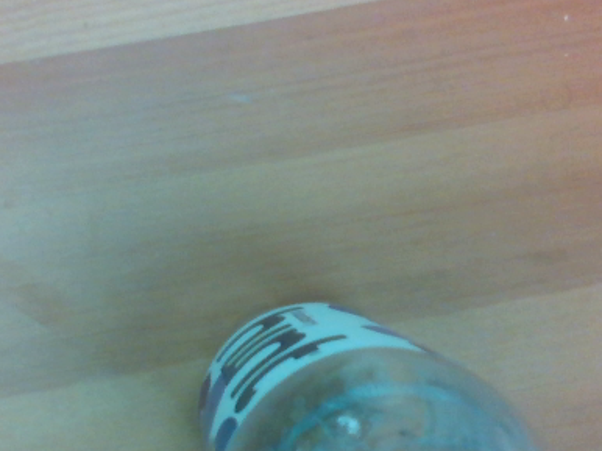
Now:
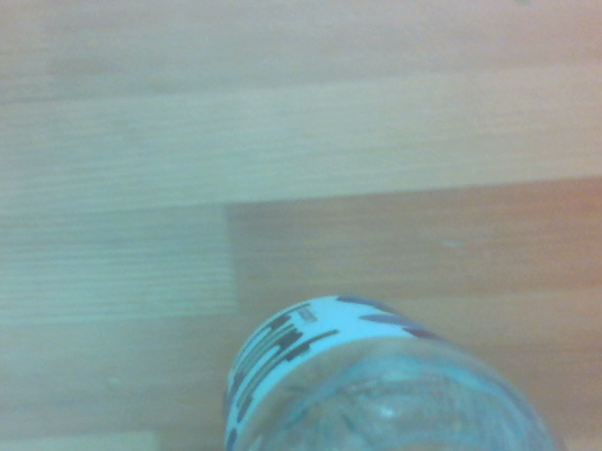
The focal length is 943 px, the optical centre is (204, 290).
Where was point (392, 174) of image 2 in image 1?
[158, 19]
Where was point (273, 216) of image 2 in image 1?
[7, 84]
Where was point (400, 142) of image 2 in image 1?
out of view
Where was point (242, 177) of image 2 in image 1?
out of view
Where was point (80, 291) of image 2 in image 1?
out of view
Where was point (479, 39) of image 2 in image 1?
out of view
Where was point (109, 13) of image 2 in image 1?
out of view
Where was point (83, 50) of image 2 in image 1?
out of view
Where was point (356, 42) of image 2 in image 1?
out of view
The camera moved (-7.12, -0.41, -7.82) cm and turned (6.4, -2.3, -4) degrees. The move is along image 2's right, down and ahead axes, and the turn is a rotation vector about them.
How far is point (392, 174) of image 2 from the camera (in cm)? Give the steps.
Same point in image 1: (158, 19)
Lens distortion: small
With the camera's turn undone = (158, 19) rotated by (-6.4, 2.3, 4) degrees = (211, 129)
Disparity in x = 211 − 392 = -181 px
Pixels from centre = 211 − 204 = 7 px
Depth = (focal length × move right − pixels from centre × move ahead) / disparity = (943 × (-7.12) − 7 × (-7.82)) / (-181) = (-6714.16 − (-54.74)) / (-181) = -6659.42 / (-181) = 36.8 cm
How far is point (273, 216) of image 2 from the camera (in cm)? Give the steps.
Same point in image 1: (7, 84)
Lens distortion: small
With the camera's turn undone = (7, 84) rotated by (-6.4, 2.3, 4) degrees = (60, 182)
Disparity in x = 60 − 273 = -213 px
Pixels from centre = 60 − 204 = -144 px
Depth = (focal length × move right − pixels from centre × move ahead) / disparity = (943 × (-7.12) − (-144) × (-7.82)) / (-213) = (-6714.16 − 1126.08) / (-213) = -7840.24 / (-213) = 36.8 cm
